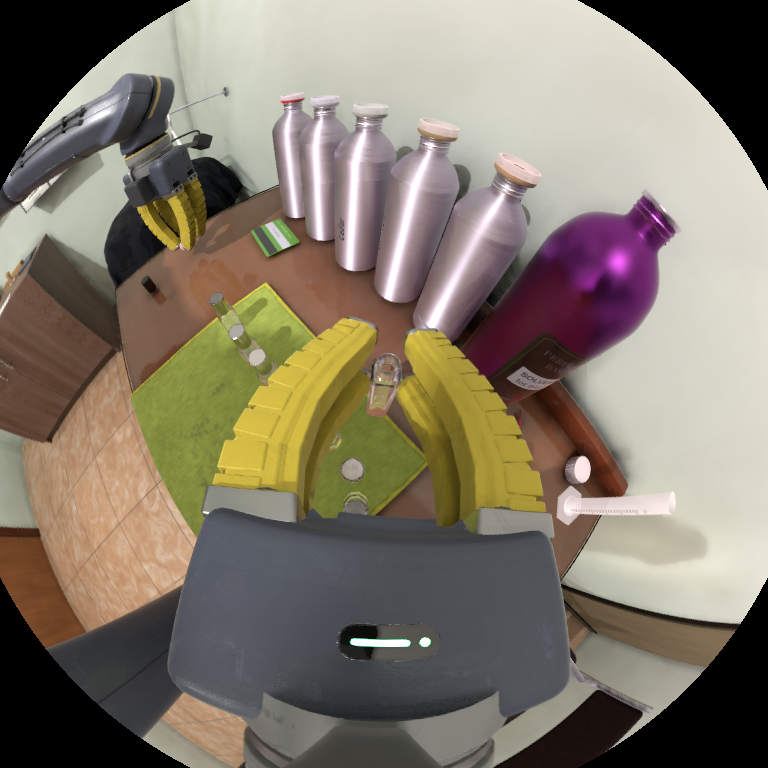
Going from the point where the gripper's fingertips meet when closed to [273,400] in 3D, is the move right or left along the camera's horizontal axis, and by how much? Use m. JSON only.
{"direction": "left", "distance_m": 0.038}

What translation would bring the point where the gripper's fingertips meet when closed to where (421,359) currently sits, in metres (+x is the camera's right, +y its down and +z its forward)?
(0.015, 0.002, -0.030)

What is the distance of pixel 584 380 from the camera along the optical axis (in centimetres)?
24.3

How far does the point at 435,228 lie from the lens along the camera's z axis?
20.2 cm

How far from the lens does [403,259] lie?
0.239 m

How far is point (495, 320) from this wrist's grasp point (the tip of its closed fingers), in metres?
0.100

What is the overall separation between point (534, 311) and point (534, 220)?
12.6 cm

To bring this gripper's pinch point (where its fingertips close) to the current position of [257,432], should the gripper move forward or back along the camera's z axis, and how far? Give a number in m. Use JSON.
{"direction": "back", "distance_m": 0.078}

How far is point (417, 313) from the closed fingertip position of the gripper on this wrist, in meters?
0.153

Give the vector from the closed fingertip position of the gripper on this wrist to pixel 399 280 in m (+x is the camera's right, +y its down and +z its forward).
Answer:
(0.015, -0.100, 0.122)

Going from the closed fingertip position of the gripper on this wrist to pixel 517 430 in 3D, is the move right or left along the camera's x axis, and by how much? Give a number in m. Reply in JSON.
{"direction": "right", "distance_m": 0.046}

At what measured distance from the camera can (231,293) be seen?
0.292 meters

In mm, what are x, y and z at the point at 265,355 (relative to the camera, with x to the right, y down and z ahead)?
(-100, -24, 201)

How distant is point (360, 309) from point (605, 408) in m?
0.328

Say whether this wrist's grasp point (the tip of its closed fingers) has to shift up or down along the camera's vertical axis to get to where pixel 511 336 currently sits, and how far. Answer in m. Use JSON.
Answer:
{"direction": "up", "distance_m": 0.021}

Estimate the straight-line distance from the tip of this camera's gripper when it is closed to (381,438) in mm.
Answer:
122

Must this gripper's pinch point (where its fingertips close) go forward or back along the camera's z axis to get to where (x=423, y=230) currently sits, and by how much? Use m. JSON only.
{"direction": "forward", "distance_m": 0.056}

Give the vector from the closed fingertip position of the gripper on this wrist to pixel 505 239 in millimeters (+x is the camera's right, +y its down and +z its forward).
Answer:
(83, -87, 1)

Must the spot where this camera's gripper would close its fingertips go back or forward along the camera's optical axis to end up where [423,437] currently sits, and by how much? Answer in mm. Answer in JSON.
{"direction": "back", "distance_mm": 20}
